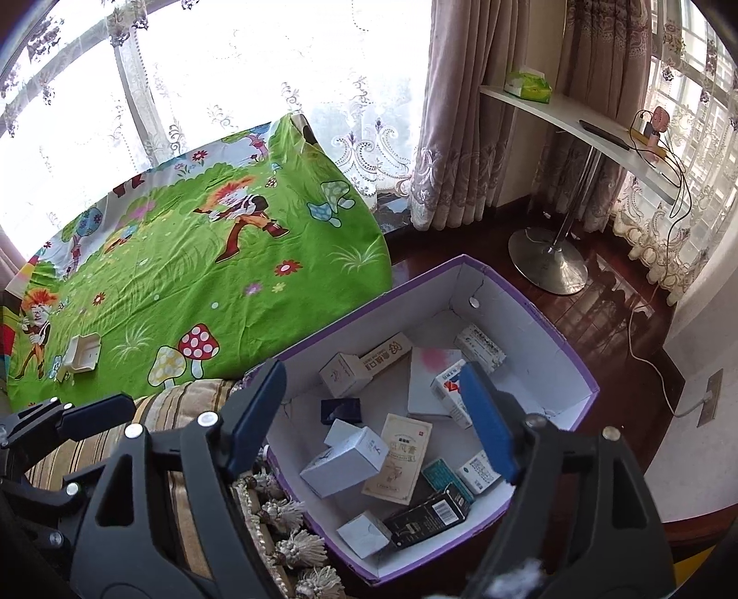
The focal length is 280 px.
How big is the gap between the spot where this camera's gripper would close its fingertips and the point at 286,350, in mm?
169

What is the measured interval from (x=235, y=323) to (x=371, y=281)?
16.9 cm

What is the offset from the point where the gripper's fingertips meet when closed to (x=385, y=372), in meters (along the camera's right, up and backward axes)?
(0.015, -0.077, -0.233)

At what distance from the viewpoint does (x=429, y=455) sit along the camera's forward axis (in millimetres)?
283

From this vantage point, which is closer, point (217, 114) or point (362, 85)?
point (217, 114)

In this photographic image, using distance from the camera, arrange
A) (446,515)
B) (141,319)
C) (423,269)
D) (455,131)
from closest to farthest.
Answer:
(446,515) < (141,319) < (455,131) < (423,269)

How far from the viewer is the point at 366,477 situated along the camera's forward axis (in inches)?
8.42

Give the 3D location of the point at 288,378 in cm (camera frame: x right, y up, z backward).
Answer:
(-9.7, -10.6, -30.3)

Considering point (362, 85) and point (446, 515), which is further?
point (362, 85)

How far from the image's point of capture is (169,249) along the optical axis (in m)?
0.404

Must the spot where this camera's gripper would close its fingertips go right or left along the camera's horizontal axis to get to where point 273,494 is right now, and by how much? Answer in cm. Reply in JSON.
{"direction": "left", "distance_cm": 8.3}

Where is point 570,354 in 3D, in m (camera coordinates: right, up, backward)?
(0.219, -0.075, -0.254)

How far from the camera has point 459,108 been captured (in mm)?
742

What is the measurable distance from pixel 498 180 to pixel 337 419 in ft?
4.021

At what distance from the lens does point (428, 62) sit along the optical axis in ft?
2.263

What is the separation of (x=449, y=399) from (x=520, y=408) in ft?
0.722

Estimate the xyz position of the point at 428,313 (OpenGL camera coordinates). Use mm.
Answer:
(79, -38, -403)

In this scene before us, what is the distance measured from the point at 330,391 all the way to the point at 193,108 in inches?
30.38

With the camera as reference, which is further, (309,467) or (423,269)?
(423,269)

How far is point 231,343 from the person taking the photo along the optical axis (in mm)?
288

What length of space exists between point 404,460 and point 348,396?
0.110 metres

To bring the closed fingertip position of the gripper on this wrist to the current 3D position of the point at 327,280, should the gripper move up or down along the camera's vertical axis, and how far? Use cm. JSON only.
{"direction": "up", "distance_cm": 4.4}

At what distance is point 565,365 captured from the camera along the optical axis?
262 millimetres

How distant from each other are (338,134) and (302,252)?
0.668 m

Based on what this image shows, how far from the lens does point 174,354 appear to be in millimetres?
276

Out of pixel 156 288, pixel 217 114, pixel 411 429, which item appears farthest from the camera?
pixel 217 114

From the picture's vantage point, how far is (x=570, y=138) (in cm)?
100.2
